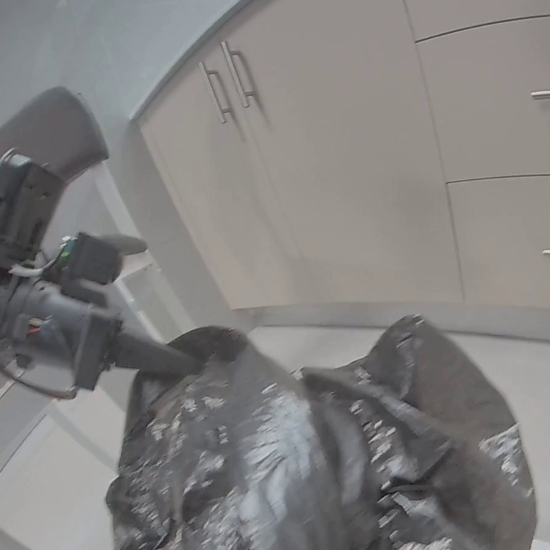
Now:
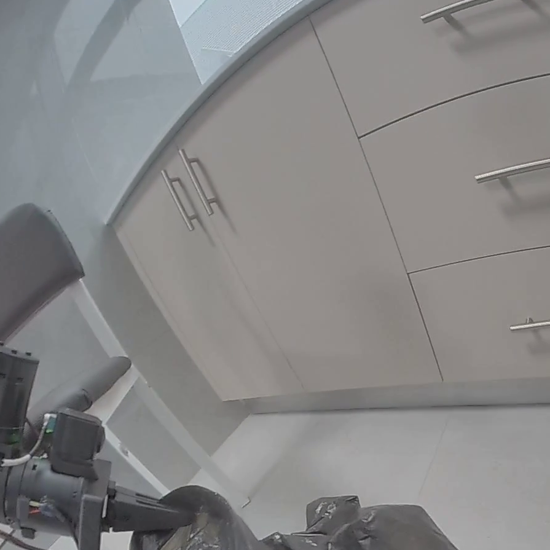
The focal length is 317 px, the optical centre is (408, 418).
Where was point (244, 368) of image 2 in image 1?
[259, 273]
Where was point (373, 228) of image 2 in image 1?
[417, 133]
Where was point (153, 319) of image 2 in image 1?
[170, 218]
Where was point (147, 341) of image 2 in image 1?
[161, 240]
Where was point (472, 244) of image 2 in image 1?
[517, 161]
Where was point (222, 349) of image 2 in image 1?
[238, 252]
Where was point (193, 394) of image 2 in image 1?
[202, 298]
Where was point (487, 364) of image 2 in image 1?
[512, 289]
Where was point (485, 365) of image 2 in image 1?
[511, 289]
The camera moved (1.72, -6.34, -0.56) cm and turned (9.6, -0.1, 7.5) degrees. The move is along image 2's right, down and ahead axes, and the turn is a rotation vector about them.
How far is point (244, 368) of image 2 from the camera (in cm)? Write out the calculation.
Same point in image 1: (259, 273)
Lens distortion: too large to triangulate
Estimated depth ≈ 82.6 cm
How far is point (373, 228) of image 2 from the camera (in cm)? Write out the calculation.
Same point in image 1: (417, 133)
Lens distortion: too large to triangulate
Estimated depth ≈ 46.0 cm
